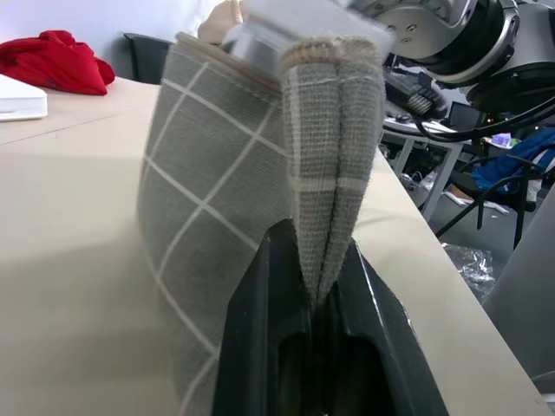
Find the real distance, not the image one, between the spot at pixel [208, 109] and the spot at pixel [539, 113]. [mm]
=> 236mm or so.
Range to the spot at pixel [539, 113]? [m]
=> About 0.235m.
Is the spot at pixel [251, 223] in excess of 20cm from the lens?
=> No.
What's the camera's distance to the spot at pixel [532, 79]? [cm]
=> About 23.6cm.
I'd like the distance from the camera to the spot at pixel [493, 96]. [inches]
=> Its depth is about 10.0in.
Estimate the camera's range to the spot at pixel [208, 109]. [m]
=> It's roughly 0.132m from the lens.
